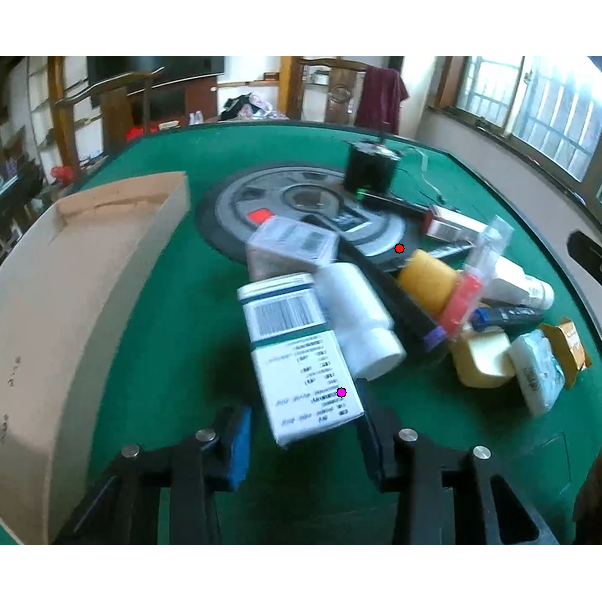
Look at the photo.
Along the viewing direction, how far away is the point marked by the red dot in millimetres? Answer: Estimated at 223mm.
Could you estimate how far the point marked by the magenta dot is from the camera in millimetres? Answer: It's 93mm away.
